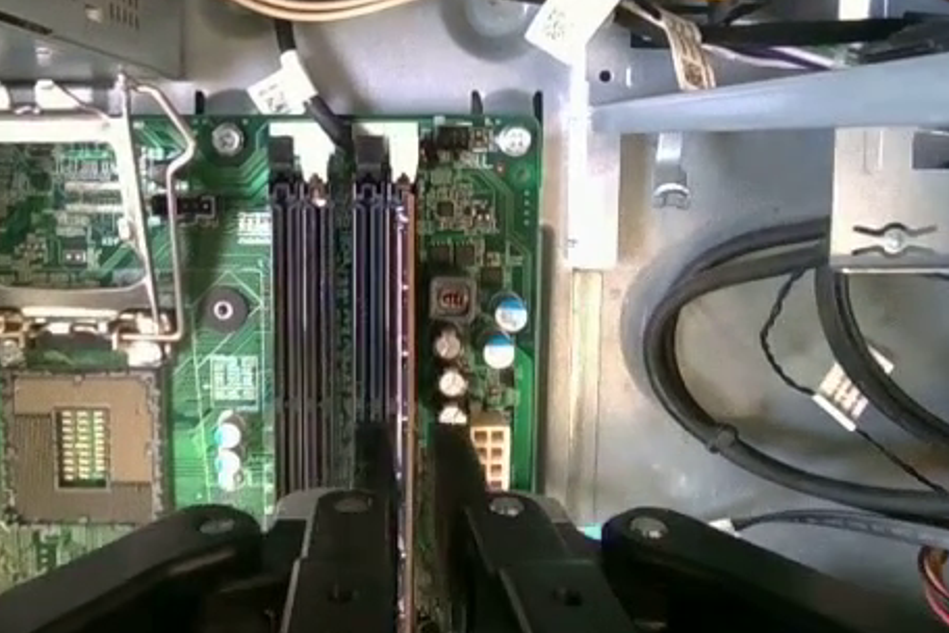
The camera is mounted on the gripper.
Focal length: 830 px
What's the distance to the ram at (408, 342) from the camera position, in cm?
~19.3 centimeters

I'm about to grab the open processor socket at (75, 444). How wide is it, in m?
~0.039 meters

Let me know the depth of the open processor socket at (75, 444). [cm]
~21.6 centimeters

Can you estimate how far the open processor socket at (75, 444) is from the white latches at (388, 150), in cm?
~11.3 centimeters

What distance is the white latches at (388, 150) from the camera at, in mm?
~192 millimeters

